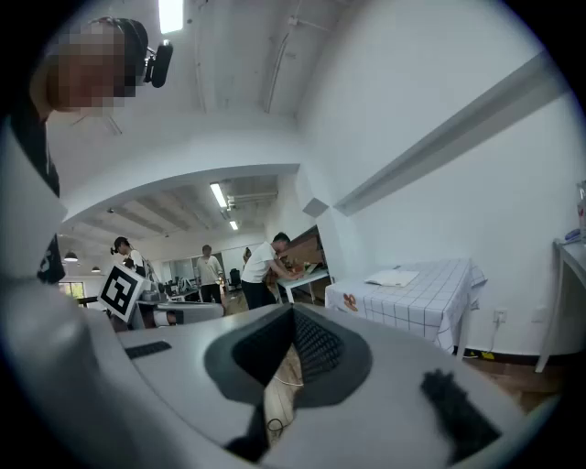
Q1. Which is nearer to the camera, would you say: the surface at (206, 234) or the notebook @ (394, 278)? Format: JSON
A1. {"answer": "notebook @ (394, 278)"}

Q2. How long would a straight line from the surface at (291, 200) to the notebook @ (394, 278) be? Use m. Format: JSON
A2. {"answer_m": 2.400}

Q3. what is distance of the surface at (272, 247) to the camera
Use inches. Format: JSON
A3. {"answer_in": 75.5}

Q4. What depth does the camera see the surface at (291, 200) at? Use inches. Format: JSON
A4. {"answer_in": 109.8}

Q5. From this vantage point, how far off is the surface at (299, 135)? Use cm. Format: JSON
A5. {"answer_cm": 177.5}

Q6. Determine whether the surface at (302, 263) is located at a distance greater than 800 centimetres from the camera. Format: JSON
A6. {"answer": false}

